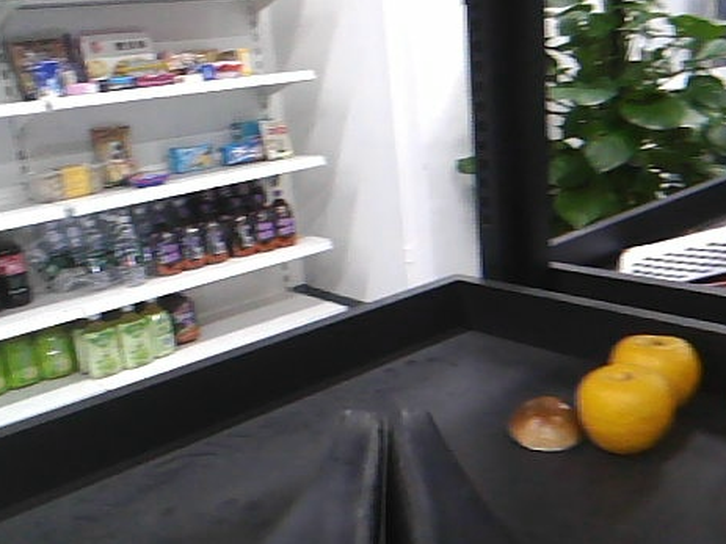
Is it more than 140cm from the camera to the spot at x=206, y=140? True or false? true
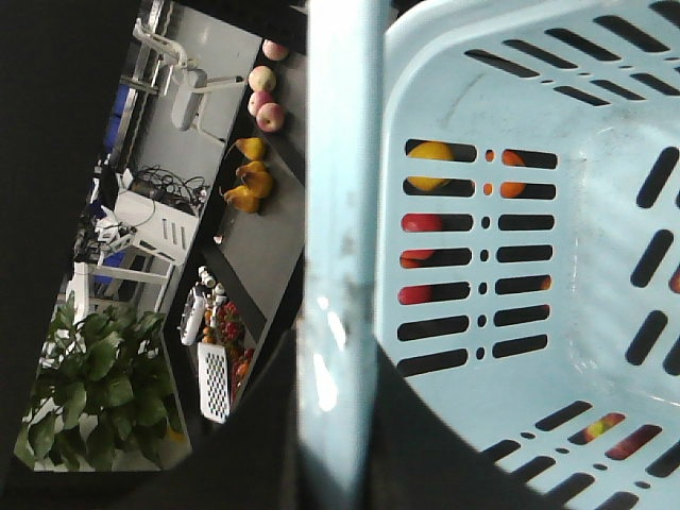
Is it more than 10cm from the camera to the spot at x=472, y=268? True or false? true
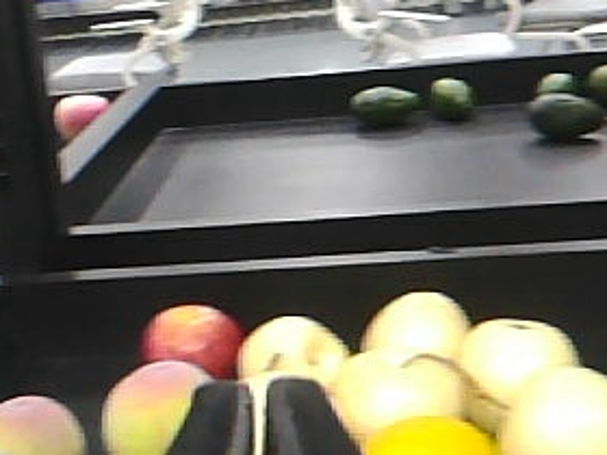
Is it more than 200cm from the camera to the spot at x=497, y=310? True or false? false
